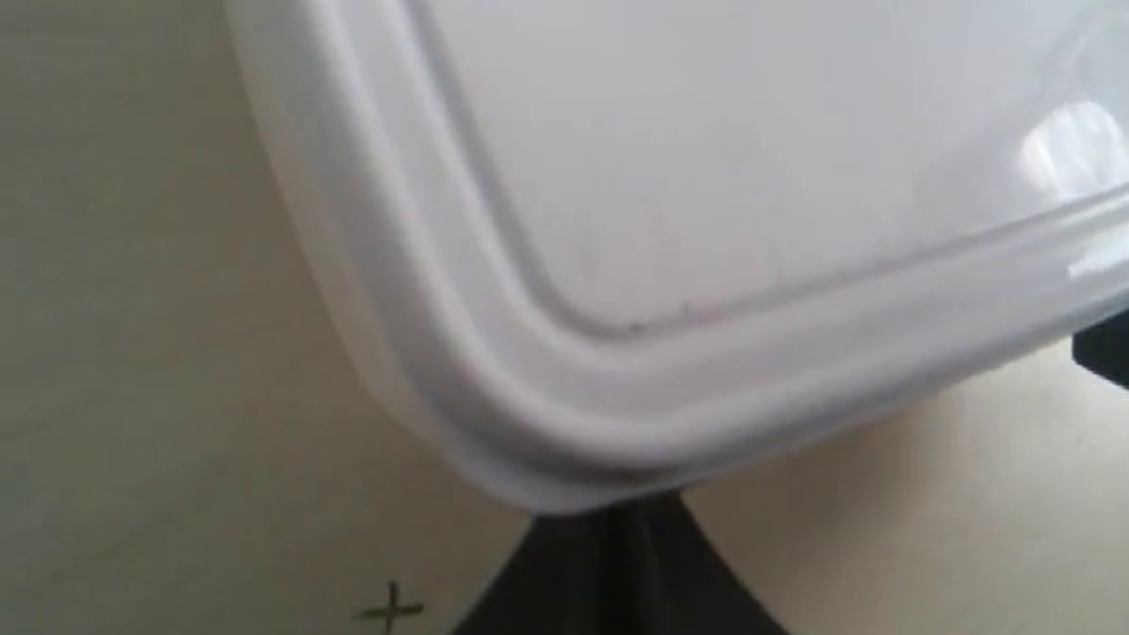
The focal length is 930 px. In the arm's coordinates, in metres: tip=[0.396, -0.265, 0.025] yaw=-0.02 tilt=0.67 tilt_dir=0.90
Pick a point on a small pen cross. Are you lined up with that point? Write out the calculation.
Small pen cross: at (392, 611)
Going straight down, the gripper lands at: (502, 509)
Gap right in the image ≈ -0.018 m
Gap up in the image ≈ -0.015 m
Image right, in the arm's axes = (cos(yaw), sin(yaw)) = (cos(-0.02), sin(-0.02)) = (1.000, -0.020)
Image up, in the arm's axes = (-sin(yaw), cos(yaw)) = (0.020, 1.000)
Move = gap right × image right + gap up × image up = -0.018 × (1.000, -0.020) + (-0.015) × (0.020, 1.000) = (-0.018, -0.015) m
Goal = tip + move = (0.396, -0.265) + (-0.018, -0.015) = (0.378, -0.280) m
Length of the move = √((-0.018)² + (-0.015)²) = 0.023 m
Lined up (within 0.02 m)? 0.023 ≥ 0.02, so no
